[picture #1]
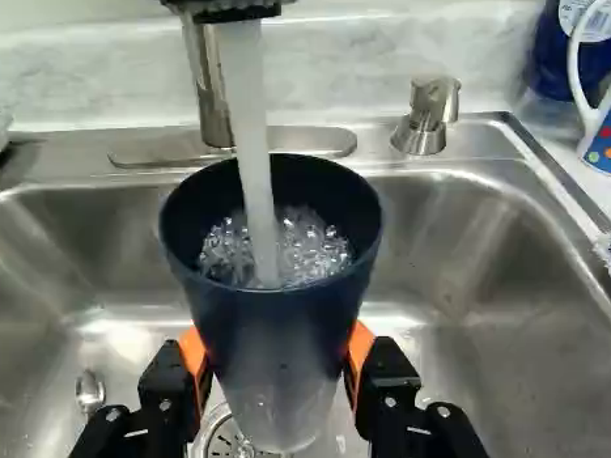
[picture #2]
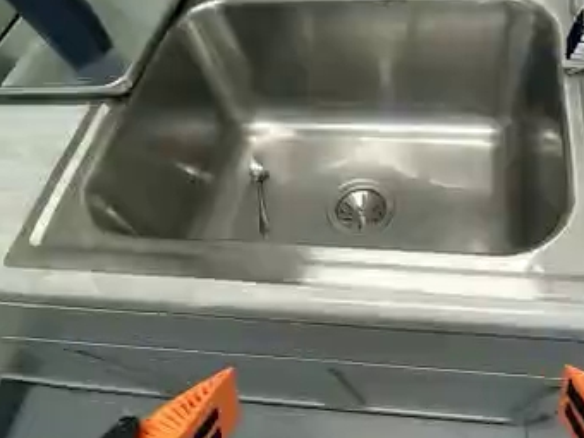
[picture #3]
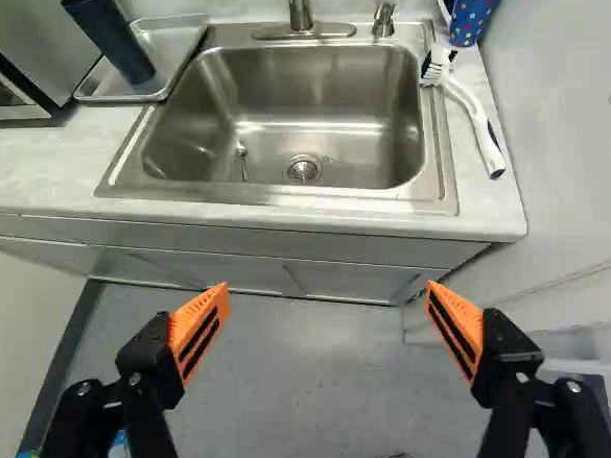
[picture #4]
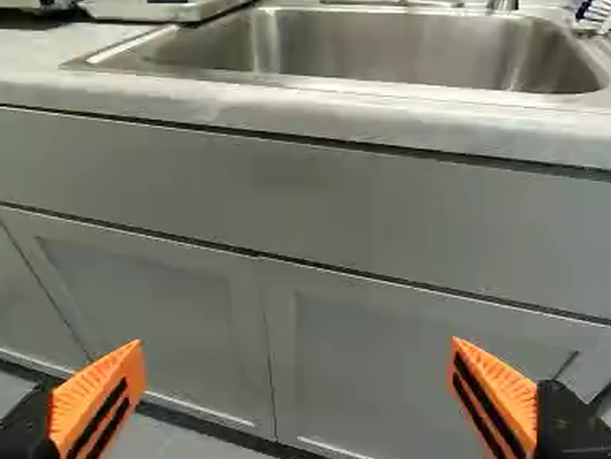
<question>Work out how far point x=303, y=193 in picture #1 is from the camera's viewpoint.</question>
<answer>About 130 millimetres</answer>
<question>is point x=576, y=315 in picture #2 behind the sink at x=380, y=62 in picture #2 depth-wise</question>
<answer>No</answer>
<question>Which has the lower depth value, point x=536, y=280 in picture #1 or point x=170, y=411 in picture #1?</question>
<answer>Point x=170, y=411 in picture #1</answer>
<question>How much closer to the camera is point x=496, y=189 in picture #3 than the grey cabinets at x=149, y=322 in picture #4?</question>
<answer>317 millimetres</answer>
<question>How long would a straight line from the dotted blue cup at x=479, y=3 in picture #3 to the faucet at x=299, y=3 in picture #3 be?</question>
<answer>About 375 millimetres</answer>
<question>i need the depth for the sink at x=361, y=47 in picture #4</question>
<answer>About 765 millimetres</answer>
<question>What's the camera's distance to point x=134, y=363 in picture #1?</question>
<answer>About 365 millimetres</answer>
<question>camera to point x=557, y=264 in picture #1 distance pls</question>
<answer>About 259 millimetres</answer>
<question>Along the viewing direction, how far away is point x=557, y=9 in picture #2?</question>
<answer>About 505 millimetres</answer>
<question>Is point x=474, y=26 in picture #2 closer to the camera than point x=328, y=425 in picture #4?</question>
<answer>Yes</answer>
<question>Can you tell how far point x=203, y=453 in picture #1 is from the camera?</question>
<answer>About 312 millimetres</answer>
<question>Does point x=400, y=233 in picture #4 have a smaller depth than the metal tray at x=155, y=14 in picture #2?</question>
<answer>Yes</answer>
